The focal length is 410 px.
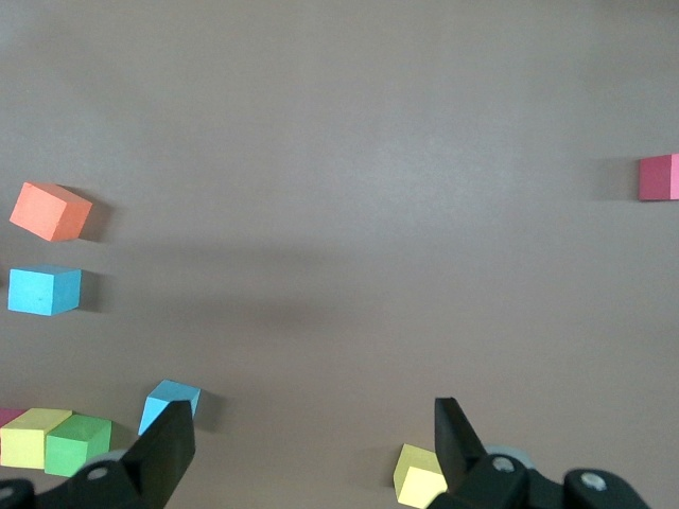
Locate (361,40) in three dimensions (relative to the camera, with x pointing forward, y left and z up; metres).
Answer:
(0.575, -0.027, 0.304)

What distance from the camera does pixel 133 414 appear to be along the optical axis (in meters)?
0.642

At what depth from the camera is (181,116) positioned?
590 mm

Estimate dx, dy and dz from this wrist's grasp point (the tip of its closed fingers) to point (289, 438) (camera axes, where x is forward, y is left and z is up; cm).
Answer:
(47.9, 7.2, -22.7)

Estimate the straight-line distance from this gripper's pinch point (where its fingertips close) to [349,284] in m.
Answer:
0.451

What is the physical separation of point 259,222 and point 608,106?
527 millimetres

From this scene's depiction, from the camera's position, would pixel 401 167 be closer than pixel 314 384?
Yes

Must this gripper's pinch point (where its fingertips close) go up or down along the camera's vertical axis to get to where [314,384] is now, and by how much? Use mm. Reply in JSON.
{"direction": "down", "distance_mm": 138}

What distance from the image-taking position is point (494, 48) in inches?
22.57

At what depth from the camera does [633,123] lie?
58.0 centimetres

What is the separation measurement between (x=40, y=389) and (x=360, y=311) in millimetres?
518

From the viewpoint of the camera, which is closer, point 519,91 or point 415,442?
point 519,91

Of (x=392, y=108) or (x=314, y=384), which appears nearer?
(x=392, y=108)

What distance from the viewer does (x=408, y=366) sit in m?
0.626

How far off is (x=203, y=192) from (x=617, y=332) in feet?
2.151

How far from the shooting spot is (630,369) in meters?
0.621

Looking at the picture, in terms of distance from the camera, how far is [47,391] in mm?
641

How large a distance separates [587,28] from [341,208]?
1.396 ft

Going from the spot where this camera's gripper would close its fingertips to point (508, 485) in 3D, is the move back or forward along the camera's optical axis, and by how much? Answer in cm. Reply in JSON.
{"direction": "back", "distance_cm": 6.7}

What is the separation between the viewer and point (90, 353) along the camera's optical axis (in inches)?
24.90

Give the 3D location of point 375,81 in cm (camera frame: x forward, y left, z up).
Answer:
(58.1, -4.7, 24.9)

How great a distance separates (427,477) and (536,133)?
519mm

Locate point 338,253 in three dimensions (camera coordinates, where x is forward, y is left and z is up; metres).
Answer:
(0.609, 0.004, 0.003)

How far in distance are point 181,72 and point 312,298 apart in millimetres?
376

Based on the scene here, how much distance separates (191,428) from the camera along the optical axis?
15.2cm
